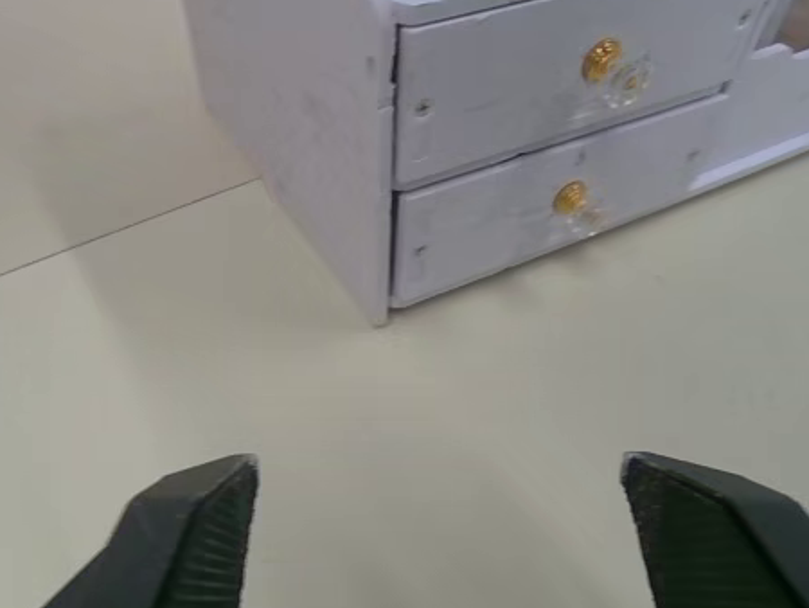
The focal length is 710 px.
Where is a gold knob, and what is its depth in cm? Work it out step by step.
Location: (603, 58)
Edge pixels: (587, 77), (617, 39)
Size in pixels = √((617 − 587)² + (77 − 39)²) = 48 px
Real size ≈ 1.4 cm
Depth = focal length × real size / size in pixels = 710 × 1.4 / 48 = 20.7 cm
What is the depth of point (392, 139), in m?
0.207
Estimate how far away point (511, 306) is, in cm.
28.1
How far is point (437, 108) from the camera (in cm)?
20.4
